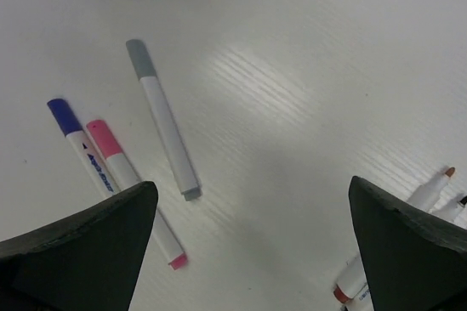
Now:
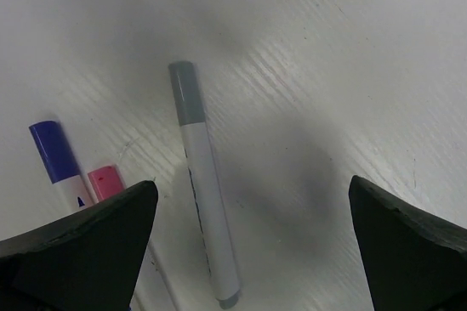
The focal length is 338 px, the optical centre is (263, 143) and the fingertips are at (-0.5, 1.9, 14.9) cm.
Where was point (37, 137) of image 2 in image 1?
[52, 108]
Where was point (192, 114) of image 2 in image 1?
[145, 71]
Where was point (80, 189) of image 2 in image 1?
[83, 138]
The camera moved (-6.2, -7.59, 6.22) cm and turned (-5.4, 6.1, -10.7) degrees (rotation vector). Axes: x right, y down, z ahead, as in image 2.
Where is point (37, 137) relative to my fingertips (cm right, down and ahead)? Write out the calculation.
Match in image 1: (52, 108)
Lens distortion: small
Corrected for the turn = (52, 108) rotated by (5.4, -6.1, 10.7) degrees = (8, 25)
Parallax in y = 25 - 137 = -112 px
Pixels from centre = 25 - 143 = -118 px
Depth = (focal length * move down - pixels from centre * move ahead) / parallax = (338 * (-7.59) - (-118) * 6.22) / (-112) = (-2565.42 - (-733.96)) / (-112) = -1831.46 / (-112) = 16.4 cm
Right of the camera ~ -11.2 cm
Down from the camera ~ -0.3 cm
Offset = (right, down, depth) - fingertips = (-11.2, -0.3, 16.4) - (-0.5, 1.9, 14.9) = (-10.7, -2.2, 1.5) cm
Would closing now pinch that exact spot? no
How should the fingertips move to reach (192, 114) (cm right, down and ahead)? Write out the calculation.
Match in image 1: (145, 71)
Lens distortion: small
Corrected for the turn = (145, 71) rotated by (5.4, -6.1, 10.7) degrees = (119, 7)
Parallax in y = 7 - 114 = -107 px
Pixels from centre = 7 - 143 = -136 px
Depth = (focal length * move down - pixels from centre * move ahead) / parallax = (338 * (-7.59) - (-136) * 6.22) / (-107) = (-2565.42 - (-845.92)) / (-107) = -1719.5 / (-107) = 16.1 cm
Right of the camera = (x - centre x) * depth / focal length = (192 - 263) * 16.1 / 338 = -3.4 cm
Down from the camera = (y - centre y) * depth / focal length = (114 - 143) * 16.1 / 338 = -1.4 cm
Offset = (right, down, depth) - fingertips = (-3.4, -1.4, 16.1) - (-0.5, 1.9, 14.9) = (-2.9, -3.3, 1.2) cm
Would closing now pinch that exact spot? no
